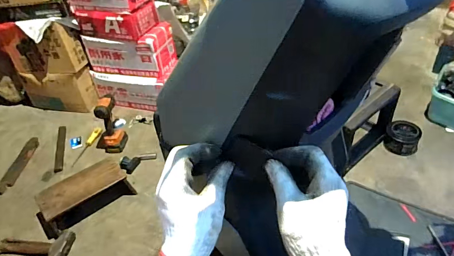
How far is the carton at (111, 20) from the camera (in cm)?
151.2
